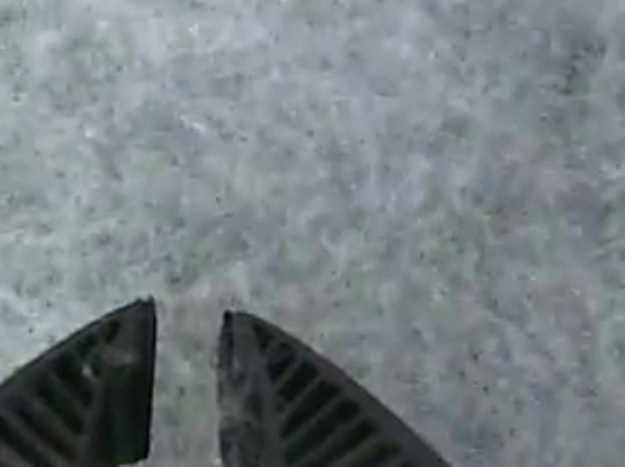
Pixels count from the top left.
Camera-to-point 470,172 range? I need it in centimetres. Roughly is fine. 16 centimetres or so.
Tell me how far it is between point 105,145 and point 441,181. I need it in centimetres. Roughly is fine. Just about 5 centimetres.
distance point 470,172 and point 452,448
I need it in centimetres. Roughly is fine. They're about 4 centimetres apart.
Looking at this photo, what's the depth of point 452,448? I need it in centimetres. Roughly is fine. Around 16 centimetres.
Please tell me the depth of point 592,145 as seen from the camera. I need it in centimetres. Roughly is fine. Maybe 16 centimetres.
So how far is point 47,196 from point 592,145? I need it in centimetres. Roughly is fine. That's roughly 9 centimetres.
